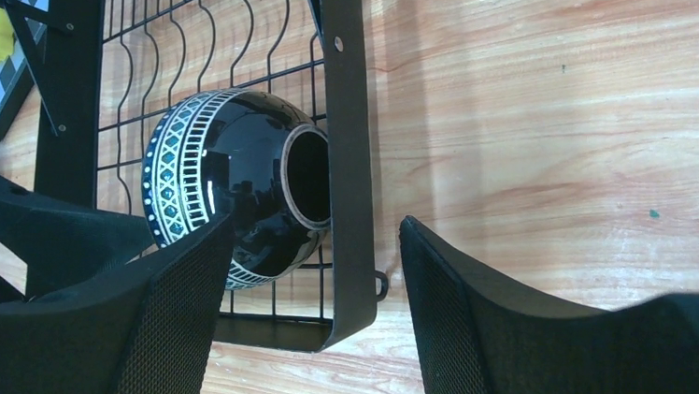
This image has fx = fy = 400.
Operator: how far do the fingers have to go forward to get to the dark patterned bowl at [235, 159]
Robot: 0.037 m
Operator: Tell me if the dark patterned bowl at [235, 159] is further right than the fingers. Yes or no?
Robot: No
